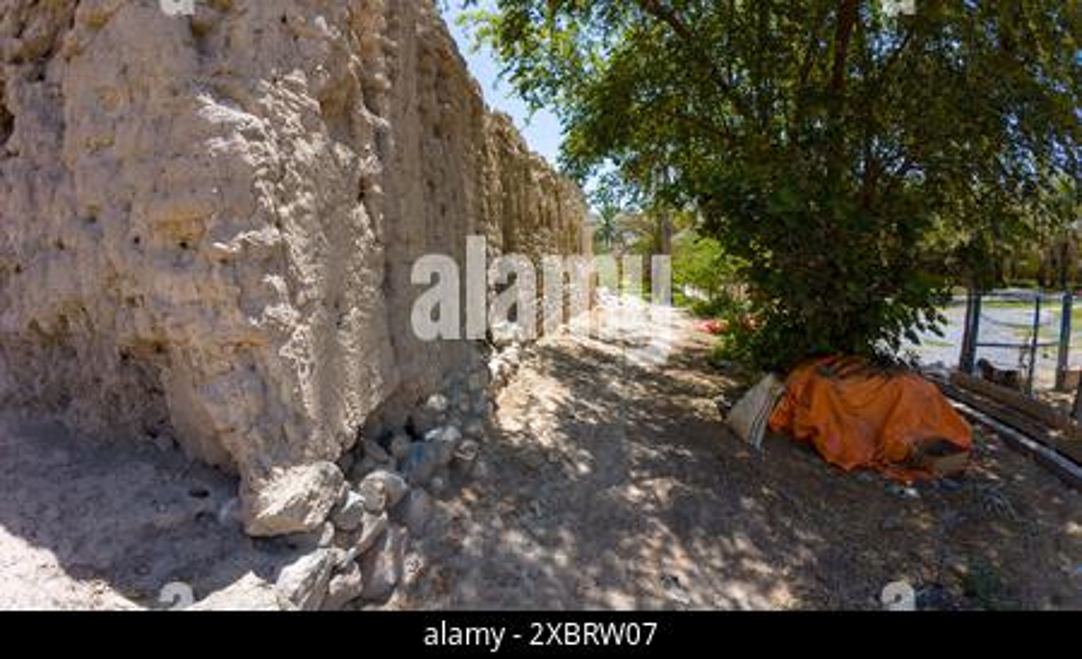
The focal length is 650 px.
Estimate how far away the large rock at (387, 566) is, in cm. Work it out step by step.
Opposite edges: (390, 524), (377, 600)
Real size ≈ 32.9 cm
Size in the image = √((390 − 377)² + (600 − 524)²) = 77 px
Depth = focal length × real size ÷ size in the image = 650 × 32.9 ÷ 77 = 277.7 cm
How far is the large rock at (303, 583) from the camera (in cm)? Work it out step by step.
Opposite edges: (275, 580), (329, 580)
Real size ≈ 19.4 cm
Size in the image = 329 − 275 = 54 px
Depth = focal length × real size ÷ size in the image = 650 × 19.4 ÷ 54 = 233.5 cm
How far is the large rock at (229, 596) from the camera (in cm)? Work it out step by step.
Opposite edges: (187, 608), (280, 608)
Real size ≈ 31.0 cm
Size in the image = 280 − 187 = 93 px
Depth = focal length × real size ÷ size in the image = 650 × 31.0 ÷ 93 = 216.7 cm
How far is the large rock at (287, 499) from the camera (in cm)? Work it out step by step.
Opposite edges: (241, 509), (344, 490)
Real size ≈ 38.6 cm
Size in the image = √((344 − 241)² + (509 − 490)²) = 105 px
Depth = focal length × real size ÷ size in the image = 650 × 38.6 ÷ 105 = 239.0 cm
